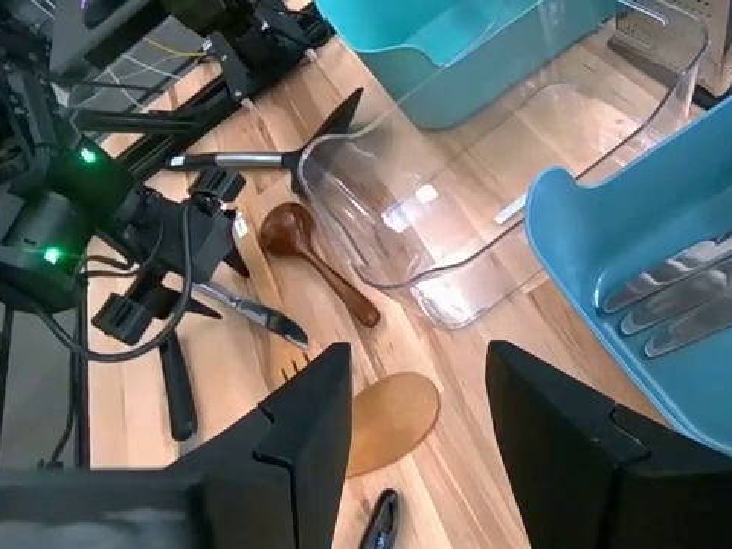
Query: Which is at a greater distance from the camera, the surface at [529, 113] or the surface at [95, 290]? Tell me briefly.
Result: That would be the surface at [95, 290].
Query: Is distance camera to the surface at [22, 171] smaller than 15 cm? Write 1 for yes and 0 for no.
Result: 0
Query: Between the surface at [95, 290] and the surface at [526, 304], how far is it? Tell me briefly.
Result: About 54.9 cm.
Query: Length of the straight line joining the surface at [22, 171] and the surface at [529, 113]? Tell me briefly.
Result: ~39.8 cm
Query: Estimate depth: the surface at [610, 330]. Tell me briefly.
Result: The camera is 32.5 cm from the surface at [610, 330].
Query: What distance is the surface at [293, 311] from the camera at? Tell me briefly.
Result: The surface at [293, 311] sits about 46.8 cm away.
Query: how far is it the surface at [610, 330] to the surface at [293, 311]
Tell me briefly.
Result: Best guess: 27.2 cm.
